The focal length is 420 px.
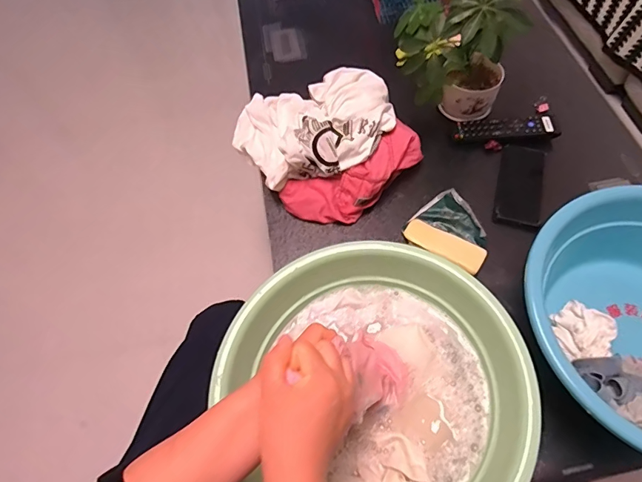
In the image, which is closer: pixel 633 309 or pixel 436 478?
pixel 436 478

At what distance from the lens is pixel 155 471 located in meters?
0.334

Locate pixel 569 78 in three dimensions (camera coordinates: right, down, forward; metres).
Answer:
(0.484, -0.316, 0.790)

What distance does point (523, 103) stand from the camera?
841mm

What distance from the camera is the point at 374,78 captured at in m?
0.776

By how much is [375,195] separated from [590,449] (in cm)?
46.2

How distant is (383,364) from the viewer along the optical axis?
1.717 feet

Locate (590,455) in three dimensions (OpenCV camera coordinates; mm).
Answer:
(340, 270, 511)

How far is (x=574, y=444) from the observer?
0.515 meters

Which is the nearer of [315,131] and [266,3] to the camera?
[315,131]

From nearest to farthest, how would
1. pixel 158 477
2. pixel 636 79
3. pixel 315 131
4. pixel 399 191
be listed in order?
pixel 158 477
pixel 315 131
pixel 399 191
pixel 636 79

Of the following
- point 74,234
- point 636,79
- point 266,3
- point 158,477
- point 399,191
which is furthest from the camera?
point 74,234

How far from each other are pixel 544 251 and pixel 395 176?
29.4cm

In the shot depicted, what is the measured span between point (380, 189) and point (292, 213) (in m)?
0.156

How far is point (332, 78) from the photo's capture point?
81.9cm

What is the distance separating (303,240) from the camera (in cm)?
71.7

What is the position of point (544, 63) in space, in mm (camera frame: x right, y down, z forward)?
(447, -354, 816)

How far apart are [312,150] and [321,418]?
1.447 feet

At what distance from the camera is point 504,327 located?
0.490 meters

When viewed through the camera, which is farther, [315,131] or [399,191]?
[399,191]

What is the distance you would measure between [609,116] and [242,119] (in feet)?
2.269

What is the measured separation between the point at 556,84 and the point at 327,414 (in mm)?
799

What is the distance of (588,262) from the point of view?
0.626m
